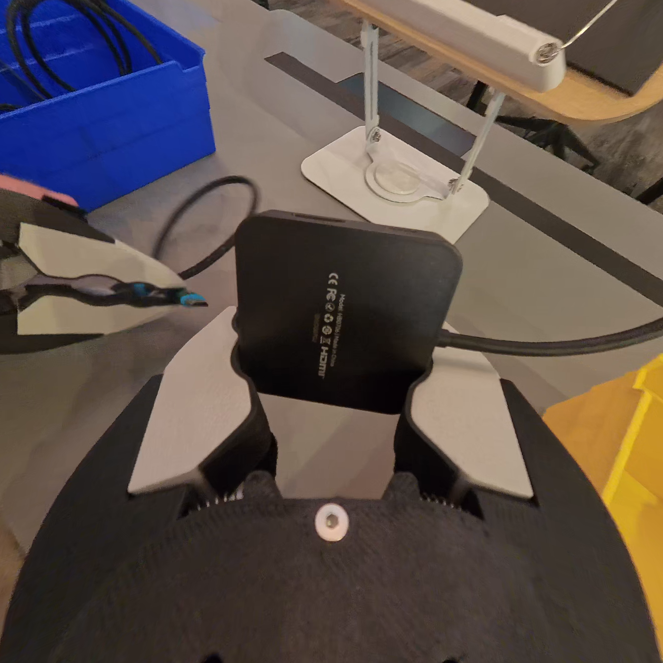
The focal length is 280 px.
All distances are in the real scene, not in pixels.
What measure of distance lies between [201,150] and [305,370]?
394 millimetres

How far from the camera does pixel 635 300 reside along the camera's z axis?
0.33 meters

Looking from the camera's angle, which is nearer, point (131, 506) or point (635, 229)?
point (131, 506)

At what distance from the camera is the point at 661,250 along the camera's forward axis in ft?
1.24

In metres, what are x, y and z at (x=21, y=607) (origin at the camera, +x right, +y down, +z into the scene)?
(-0.047, 0.042, 0.042)

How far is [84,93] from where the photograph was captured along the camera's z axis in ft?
0.77

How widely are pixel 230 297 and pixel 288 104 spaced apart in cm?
36.4

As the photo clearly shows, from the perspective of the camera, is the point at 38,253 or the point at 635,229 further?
the point at 635,229

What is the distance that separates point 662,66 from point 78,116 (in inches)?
17.12

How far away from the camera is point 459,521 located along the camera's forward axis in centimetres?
5.0

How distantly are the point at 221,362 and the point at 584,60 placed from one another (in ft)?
0.97

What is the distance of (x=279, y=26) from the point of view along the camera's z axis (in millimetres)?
552

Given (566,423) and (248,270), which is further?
(566,423)

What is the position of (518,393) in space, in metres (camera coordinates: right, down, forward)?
(0.054, 0.018, 0.081)

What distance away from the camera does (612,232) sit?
1.260ft

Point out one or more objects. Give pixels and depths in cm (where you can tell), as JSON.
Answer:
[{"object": "black cable", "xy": [217, 258]}, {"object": "flat black square switch box", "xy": [344, 308], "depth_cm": 7.9}]

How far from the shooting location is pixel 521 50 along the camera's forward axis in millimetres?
185

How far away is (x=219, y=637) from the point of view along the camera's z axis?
3.8 cm
